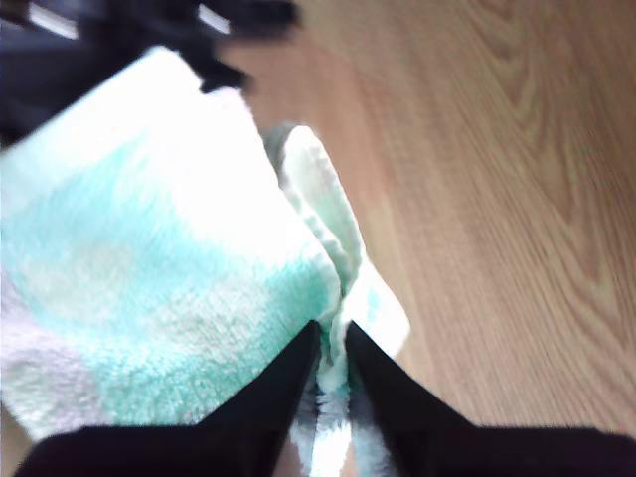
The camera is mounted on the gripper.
- The spot at (494, 113) from the spot at (76, 201), distance? Use inches. No need to be exact.
- Somewhere around 8 inches.
- Measure how far the spot at (70, 182) and the spot at (489, 303) are from each other. Use inches. No need to be exact.
- It's about 7 inches.
- Looking at this photo, is the spot at (590, 92) farther from the camera than the spot at (489, 303)? Return a boolean.
- true
- Guess how far the spot at (13, 311) is from the lens. Use inches. No need to be exact.
- The depth is 6 inches.
